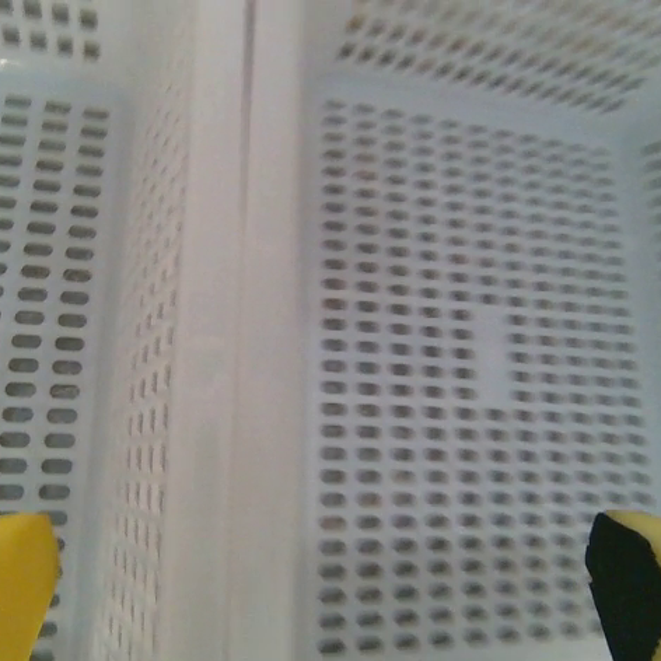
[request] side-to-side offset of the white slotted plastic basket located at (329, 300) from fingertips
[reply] right 0.6 cm
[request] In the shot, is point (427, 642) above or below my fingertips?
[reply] below
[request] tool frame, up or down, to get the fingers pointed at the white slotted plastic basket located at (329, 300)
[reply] down
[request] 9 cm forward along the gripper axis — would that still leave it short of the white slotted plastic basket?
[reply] yes
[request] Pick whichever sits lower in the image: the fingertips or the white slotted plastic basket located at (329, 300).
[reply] the fingertips
